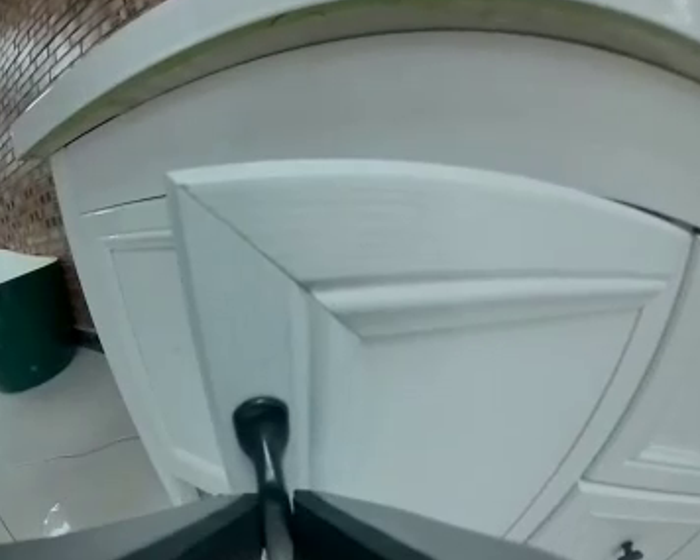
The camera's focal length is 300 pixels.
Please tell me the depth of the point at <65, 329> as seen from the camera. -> 0.99 meters.
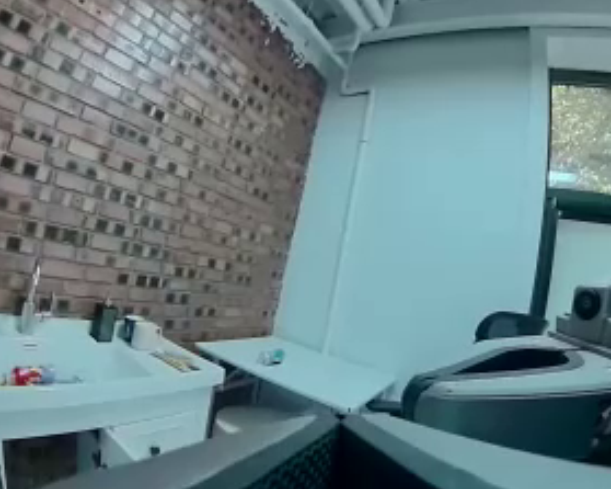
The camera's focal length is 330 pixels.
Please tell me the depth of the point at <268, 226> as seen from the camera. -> 1.94 meters.
